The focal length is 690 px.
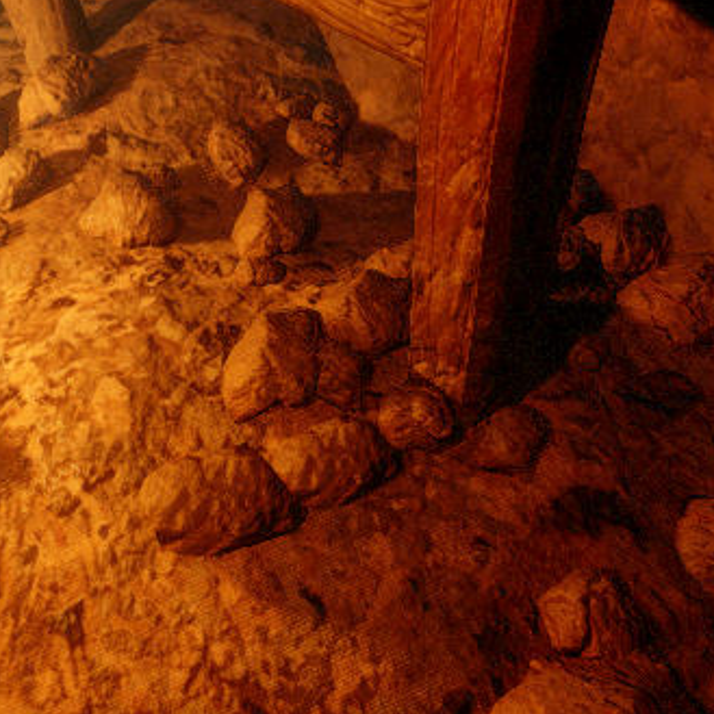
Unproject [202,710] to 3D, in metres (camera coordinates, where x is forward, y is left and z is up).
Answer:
(1.50, 0.33, -0.73)

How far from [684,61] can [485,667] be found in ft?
5.13

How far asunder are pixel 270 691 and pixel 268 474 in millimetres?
437

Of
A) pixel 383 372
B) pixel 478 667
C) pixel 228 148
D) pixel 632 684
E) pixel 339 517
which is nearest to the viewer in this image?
pixel 632 684

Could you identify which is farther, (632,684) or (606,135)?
(606,135)

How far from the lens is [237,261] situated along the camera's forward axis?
236 cm

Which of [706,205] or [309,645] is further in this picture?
[706,205]

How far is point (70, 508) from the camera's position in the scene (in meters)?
1.71

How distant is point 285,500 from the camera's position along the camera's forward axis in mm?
1646

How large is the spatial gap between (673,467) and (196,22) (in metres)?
2.67

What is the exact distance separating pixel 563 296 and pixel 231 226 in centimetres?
116

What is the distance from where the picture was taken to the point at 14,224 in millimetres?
2542

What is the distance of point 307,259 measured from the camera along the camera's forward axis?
239cm

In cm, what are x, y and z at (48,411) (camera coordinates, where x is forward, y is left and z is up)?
(188, 88, -15)

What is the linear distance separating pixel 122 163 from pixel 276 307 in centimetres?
111

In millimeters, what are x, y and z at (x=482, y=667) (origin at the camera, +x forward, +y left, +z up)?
(1583, -245, -637)

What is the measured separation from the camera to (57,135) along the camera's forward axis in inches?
110

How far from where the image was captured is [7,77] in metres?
3.22

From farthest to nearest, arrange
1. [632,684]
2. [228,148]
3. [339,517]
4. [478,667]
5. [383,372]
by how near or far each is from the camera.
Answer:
[228,148] > [383,372] > [339,517] > [478,667] > [632,684]

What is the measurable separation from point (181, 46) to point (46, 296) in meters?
1.46

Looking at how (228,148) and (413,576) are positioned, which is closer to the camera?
(413,576)

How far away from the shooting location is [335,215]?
2567 mm

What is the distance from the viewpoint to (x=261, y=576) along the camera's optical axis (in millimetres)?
1609
